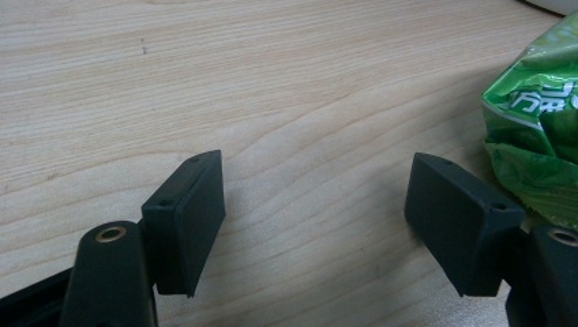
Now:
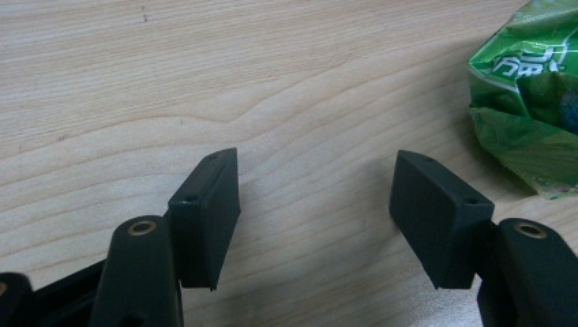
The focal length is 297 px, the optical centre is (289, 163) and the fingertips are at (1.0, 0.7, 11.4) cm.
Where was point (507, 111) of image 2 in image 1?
[530, 148]
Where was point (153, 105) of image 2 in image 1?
[150, 141]
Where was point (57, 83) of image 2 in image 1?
[50, 118]
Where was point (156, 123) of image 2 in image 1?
[152, 160]
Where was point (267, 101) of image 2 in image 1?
[270, 135]
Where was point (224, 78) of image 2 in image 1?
[224, 111]
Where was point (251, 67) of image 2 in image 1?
[252, 100]
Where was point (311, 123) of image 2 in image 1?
[317, 158]
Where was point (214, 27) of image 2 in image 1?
[215, 59]
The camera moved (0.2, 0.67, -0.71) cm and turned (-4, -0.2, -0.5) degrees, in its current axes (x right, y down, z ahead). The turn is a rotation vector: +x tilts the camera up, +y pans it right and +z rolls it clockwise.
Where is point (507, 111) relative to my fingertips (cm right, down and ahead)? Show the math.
Match in image 1: (530, 148)
Lens distortion: small
Without the rotation = (530, 148) rotated by (4, 0.2, 0.5) degrees = (533, 129)
Shift in x = 533 − 507 = 26 px
Pixels from centre = 533 − 289 = 244 px
Depth = (focal length × move right − pixels from centre × move ahead) / shift = (297 × 0.2 − 244 × (-0.71)) / 26 = (59.4 − (-173.24)) / 26 = 232.64 / 26 = 8.9 cm
Right of the camera = (x − centre x) × depth / focal length = (507 − 289) × 8.9 / 297 = 6.5 cm
Down from the camera = (y − centre y) × depth / focal length = (111 − 163) × 8.9 / 297 = -1.6 cm
Offset = (right, down, depth) − fingertips = (6.5, -1.6, 8.9) − (1.0, 0.7, 11.4) = (5.5, -2.3, -2.5) cm
Between the fingers? no
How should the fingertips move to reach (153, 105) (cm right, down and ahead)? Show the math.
Match in image 1: (150, 141)
Lens distortion: small
Without the rotation = (150, 141) rotated by (4, 0.2, 0.5) degrees = (150, 119)
Shift in y = 119 − 105 = 14 px
Pixels from centre = 119 − 163 = -44 px
Depth = (focal length × move down − pixels from centre × move ahead) / shift = (297 × 0.67 − (-44) × (-0.71)) / 14 = (198.99 − 31.24) / 14 = 167.75 / 14 = 12.0 cm
Right of the camera = (x − centre x) × depth / focal length = (153 − 289) × 12.0 / 297 = -5.5 cm
Down from the camera = (y − centre y) × depth / focal length = (105 − 163) × 12.0 / 297 = -2.3 cm
Offset = (right, down, depth) − fingertips = (-5.5, -2.3, 12.0) − (1.0, 0.7, 11.4) = (-6.5, -3.0, 0.6) cm
Between the fingers? no
